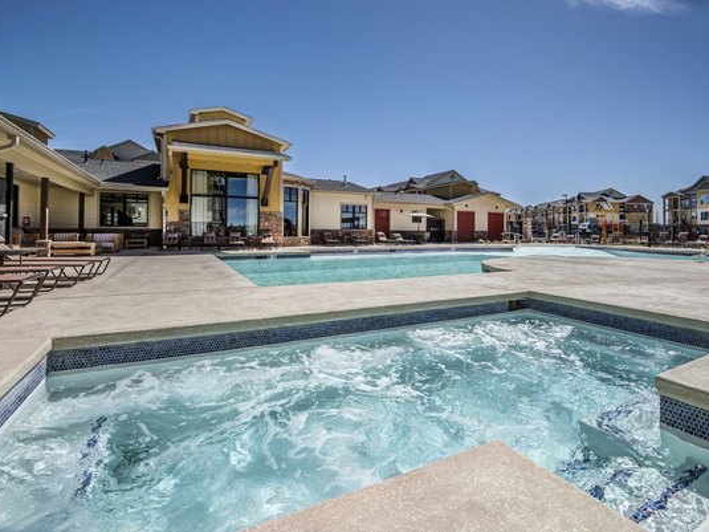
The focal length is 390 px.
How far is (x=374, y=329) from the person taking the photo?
4.73 metres

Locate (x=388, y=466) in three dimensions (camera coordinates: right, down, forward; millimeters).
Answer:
(223, 1302, 2511)

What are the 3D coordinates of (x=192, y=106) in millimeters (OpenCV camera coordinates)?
(-6790, -6672, 16027)

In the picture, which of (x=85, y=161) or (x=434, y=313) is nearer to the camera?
(x=434, y=313)

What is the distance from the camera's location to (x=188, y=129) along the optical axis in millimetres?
14087

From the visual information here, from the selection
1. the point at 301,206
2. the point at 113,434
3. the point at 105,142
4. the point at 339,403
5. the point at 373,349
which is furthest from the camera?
the point at 105,142

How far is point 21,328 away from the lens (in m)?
3.46

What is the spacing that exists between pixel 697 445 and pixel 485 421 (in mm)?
1267

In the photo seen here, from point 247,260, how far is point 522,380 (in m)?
9.68

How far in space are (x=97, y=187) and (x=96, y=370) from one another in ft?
43.0

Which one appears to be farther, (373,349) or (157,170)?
(157,170)

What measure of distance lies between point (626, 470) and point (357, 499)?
2.02m

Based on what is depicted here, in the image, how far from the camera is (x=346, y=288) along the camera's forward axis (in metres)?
5.98

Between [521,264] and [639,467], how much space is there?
814 cm

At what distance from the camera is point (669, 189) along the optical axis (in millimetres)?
47630

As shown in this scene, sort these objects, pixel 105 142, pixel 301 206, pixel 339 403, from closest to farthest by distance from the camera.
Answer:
pixel 339 403, pixel 301 206, pixel 105 142

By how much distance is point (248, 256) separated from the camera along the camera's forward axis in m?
12.0

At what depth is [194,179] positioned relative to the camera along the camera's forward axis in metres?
14.7

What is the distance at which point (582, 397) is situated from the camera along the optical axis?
346cm

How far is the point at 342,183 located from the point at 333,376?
19.5m

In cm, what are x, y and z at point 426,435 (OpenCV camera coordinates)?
(53, 126, 286)

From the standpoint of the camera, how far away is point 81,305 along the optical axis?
444cm

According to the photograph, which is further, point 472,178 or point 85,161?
point 472,178
